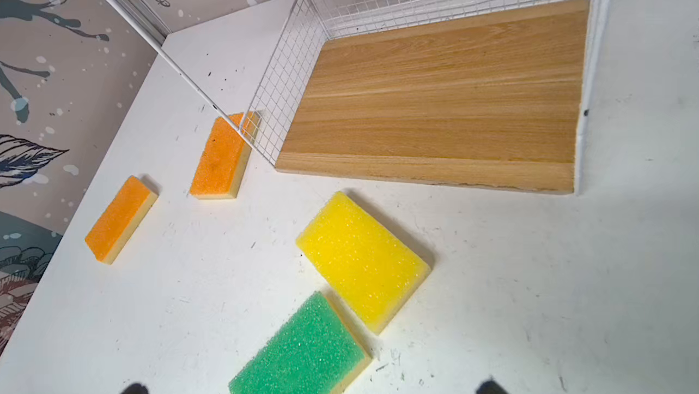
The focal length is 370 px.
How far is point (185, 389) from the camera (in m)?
0.38
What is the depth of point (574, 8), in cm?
33.8
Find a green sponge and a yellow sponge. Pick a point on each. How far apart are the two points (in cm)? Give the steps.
Green sponge: at (311, 360), depth ≈ 30.3 cm
Yellow sponge: at (370, 267), depth ≈ 31.5 cm
Gap across the image ≈ 8.6 cm
Depth gap = 31.5 − 30.3 = 1.2 cm
Distance = √(gap across the image² + depth gap²) = √(8.6² + 1.2²) = 8.7 cm
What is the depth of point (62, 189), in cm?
70.7
